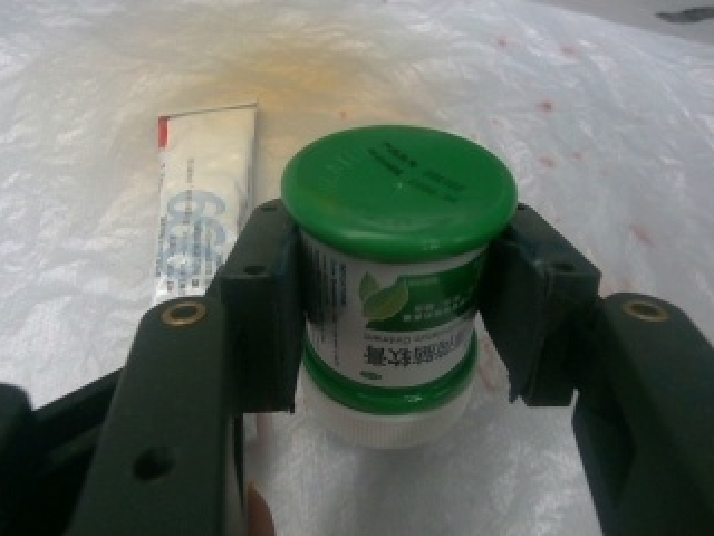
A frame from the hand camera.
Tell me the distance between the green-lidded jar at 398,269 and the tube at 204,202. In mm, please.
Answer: roughly 78 mm
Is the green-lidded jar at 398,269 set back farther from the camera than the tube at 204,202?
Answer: no
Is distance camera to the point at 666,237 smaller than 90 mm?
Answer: no
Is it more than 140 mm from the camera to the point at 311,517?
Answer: no
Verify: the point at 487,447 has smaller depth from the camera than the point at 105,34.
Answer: yes
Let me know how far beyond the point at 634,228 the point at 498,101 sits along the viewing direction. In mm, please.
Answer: roughly 29 mm
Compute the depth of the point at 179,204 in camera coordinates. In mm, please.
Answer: roughly 134 mm
